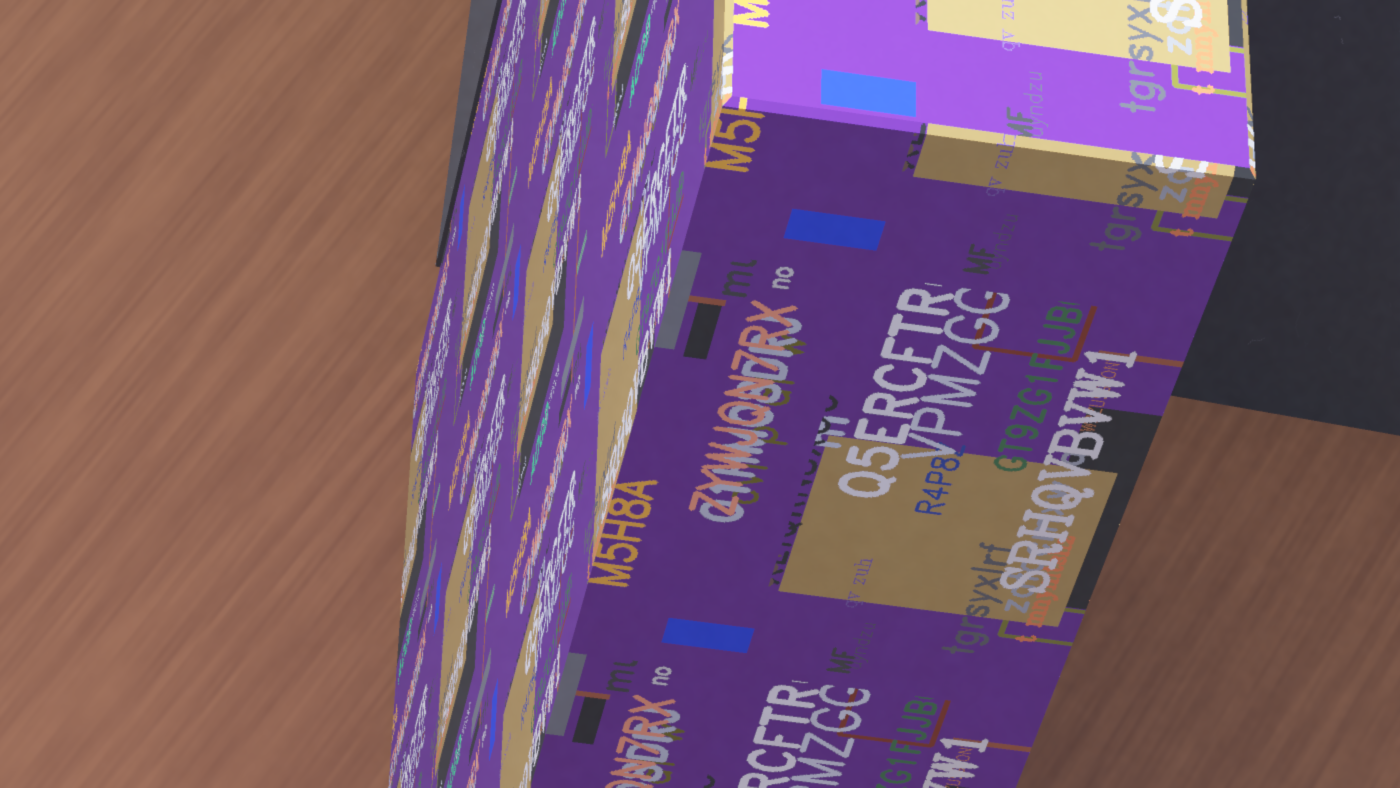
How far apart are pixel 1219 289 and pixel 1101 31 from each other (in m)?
0.33

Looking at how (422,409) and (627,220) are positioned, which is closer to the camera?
(627,220)

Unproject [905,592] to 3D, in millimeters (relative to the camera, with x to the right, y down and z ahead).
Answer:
(23, 22, 658)

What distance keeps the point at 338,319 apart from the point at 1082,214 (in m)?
0.35

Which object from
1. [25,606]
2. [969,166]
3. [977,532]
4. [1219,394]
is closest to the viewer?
[969,166]

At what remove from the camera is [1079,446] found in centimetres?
63.7

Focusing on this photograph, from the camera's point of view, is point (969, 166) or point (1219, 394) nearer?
point (969, 166)

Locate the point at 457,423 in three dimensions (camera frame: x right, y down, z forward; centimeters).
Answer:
(-3.5, 0.4, 84.9)

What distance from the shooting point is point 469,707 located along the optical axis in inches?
30.52

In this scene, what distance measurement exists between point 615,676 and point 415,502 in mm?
235

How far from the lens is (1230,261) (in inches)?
36.81

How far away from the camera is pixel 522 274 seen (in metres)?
0.78

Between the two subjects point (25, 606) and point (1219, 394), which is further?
point (1219, 394)

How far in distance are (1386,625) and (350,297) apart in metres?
0.17

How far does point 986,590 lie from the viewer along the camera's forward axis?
2.156ft

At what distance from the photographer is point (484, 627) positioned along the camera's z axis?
0.77 m

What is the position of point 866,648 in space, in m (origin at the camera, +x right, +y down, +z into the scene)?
(0.019, 0.029, 0.666)

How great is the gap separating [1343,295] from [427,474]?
156mm

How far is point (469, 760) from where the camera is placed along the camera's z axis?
2.512ft

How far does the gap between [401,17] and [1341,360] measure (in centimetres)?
16.8

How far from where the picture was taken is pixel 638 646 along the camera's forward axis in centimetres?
66.7

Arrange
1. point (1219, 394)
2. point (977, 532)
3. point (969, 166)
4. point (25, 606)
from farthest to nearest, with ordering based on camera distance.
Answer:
point (1219, 394) → point (25, 606) → point (977, 532) → point (969, 166)

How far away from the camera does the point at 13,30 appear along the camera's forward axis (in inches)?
38.00
